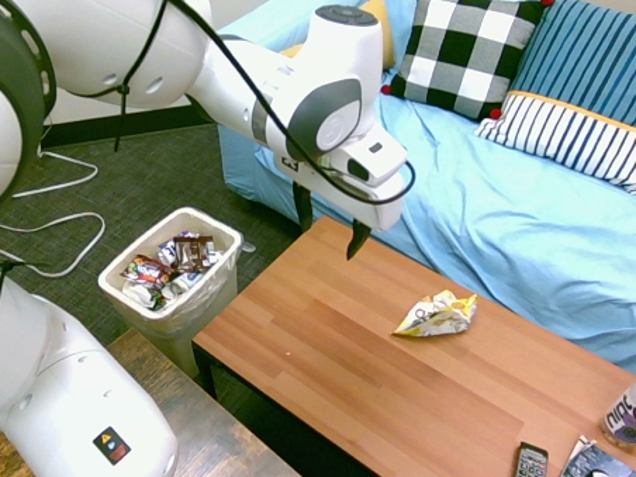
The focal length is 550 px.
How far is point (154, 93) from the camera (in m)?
0.376
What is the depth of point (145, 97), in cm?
38.0
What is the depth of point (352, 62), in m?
0.574
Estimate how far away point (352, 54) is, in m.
0.571
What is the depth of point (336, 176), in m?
0.721
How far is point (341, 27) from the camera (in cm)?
56.3
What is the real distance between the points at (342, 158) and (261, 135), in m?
0.123
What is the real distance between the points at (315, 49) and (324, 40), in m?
0.014
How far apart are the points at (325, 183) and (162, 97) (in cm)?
38.6
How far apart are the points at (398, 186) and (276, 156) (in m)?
0.193
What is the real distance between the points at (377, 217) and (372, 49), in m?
0.209
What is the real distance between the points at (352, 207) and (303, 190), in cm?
9.9
